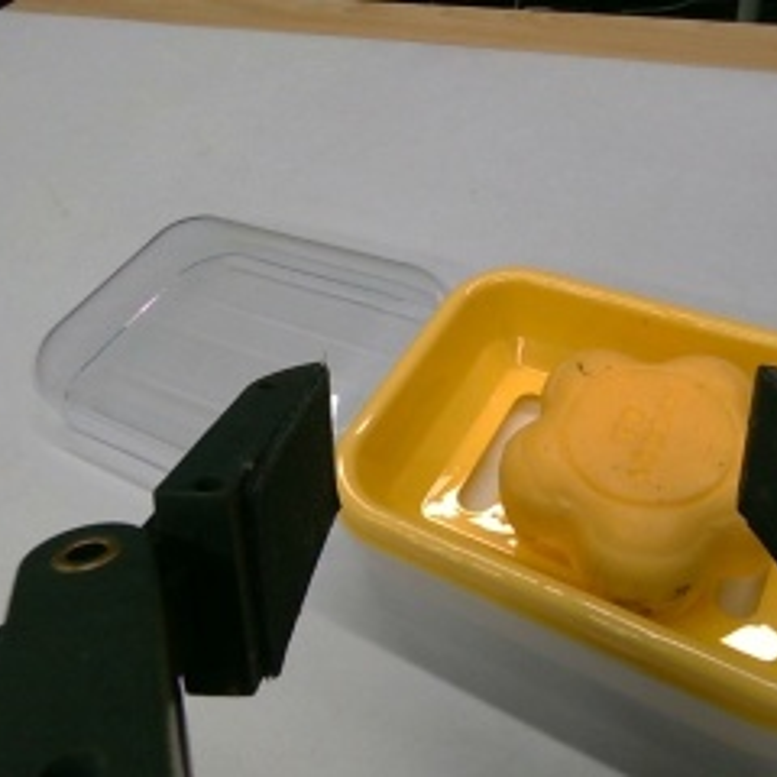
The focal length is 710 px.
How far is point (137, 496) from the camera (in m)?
0.22
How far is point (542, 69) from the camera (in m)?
0.35
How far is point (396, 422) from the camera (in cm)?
18.5
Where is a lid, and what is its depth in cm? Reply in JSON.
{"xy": [237, 299], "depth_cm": 27.1}
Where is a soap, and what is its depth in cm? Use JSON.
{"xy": [619, 471], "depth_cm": 14.8}
